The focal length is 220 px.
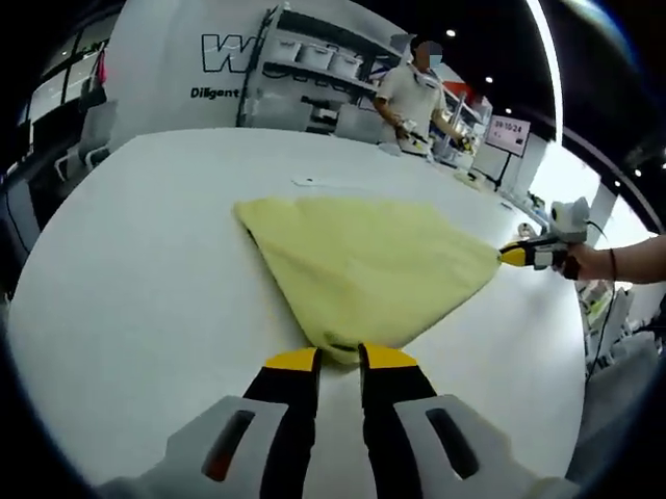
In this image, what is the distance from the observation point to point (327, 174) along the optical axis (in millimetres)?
427

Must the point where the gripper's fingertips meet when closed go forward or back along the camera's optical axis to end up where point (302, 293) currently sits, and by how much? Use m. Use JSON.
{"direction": "forward", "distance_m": 0.029}

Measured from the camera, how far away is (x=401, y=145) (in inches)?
49.82

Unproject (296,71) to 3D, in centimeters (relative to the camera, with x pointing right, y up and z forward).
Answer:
(-44.1, 185.2, 171.4)

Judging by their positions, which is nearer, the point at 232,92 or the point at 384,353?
the point at 384,353

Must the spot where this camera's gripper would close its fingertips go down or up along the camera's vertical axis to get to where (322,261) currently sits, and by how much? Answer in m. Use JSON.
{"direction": "up", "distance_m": 0.040}

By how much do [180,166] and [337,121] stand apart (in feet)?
6.152

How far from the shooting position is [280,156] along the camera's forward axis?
458 millimetres

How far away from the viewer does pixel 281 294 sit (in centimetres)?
16.2

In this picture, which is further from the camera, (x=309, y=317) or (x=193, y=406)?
(x=309, y=317)

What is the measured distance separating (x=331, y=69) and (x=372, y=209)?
82.78 inches

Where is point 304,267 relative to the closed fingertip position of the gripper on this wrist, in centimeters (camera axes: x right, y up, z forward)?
(-2.4, 3.6, 4.9)

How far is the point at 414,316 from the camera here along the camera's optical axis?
0.169 metres

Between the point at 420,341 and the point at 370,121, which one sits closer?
the point at 420,341

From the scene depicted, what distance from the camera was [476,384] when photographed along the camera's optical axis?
5.04 inches

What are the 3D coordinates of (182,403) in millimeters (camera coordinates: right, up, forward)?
(-85, -85, 75)

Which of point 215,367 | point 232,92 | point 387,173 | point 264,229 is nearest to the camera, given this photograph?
point 215,367

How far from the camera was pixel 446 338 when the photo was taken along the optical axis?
0.164 metres

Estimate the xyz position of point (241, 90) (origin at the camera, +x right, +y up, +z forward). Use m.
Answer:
(-1.018, 1.669, 1.721)

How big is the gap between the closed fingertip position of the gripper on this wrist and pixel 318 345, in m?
0.014

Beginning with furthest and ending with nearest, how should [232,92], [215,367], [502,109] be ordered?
[502,109]
[232,92]
[215,367]

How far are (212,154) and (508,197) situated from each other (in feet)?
11.371

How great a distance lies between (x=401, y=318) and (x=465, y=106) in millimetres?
4102

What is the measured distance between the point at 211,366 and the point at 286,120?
1.859 meters

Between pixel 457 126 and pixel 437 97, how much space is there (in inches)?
100.92

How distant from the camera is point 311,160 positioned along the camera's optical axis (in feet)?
1.597

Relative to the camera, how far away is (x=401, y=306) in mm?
172
